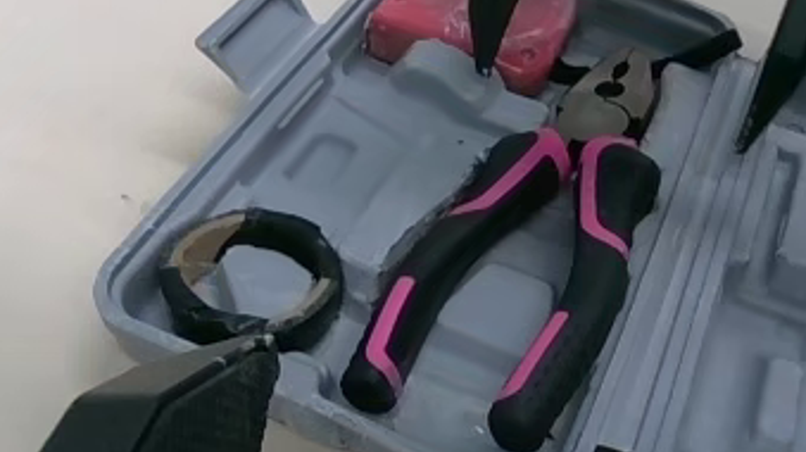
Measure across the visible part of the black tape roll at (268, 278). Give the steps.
True span ≈ 4.3 cm
Edge pixels: (160, 270), (342, 285)
Apparent span = √((342 - 160)² + (285 - 270)²) = 183 px
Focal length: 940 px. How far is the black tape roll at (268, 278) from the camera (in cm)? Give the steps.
Distance from the camera = focal length · true span / apparent span = 940 · 4.3 / 183 = 22.1 cm
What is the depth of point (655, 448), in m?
0.206
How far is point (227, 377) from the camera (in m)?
0.085
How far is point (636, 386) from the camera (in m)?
0.220
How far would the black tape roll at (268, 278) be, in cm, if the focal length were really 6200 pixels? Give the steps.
Distance from the camera = focal length · true span / apparent span = 6200 · 4.3 / 183 = 145.7 cm
